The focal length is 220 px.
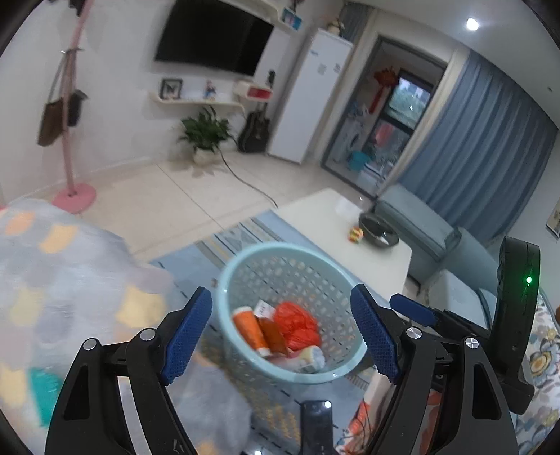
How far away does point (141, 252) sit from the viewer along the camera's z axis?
1.014 m

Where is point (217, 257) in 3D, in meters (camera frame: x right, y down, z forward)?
(-0.199, 0.095, 0.682)

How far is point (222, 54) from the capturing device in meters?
1.427

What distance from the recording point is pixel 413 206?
1.765 metres

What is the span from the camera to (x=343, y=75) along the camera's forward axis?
229.4 cm

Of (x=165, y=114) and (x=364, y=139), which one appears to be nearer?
(x=165, y=114)

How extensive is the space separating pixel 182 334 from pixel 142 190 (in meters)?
1.635

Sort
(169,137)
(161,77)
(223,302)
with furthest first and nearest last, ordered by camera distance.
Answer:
(169,137) → (161,77) → (223,302)

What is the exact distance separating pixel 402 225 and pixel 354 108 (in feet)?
9.885

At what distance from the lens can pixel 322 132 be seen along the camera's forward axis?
2771mm

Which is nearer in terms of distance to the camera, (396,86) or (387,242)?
(387,242)

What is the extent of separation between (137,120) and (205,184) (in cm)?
80.1

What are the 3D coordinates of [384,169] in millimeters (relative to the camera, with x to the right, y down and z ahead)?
(1958, -1088, 3737)

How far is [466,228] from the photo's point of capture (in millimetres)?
1971

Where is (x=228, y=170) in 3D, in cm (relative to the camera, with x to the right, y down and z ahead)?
(-48.5, -53.4, 201.2)

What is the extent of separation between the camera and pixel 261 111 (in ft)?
7.622

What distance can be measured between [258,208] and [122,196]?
1.036 metres

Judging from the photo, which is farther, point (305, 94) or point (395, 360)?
point (305, 94)

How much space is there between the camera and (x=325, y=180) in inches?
107.08

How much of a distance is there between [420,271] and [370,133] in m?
3.259

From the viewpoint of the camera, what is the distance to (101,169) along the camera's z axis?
4.208ft

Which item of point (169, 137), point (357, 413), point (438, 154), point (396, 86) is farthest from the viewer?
point (396, 86)

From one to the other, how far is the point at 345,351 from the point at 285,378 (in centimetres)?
14.8
